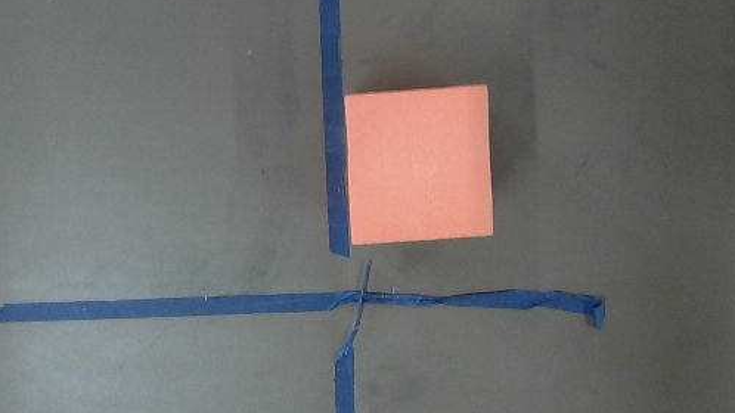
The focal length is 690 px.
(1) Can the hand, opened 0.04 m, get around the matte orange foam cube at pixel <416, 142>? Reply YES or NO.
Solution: NO
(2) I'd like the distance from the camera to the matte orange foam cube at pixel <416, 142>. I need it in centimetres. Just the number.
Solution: 28.0
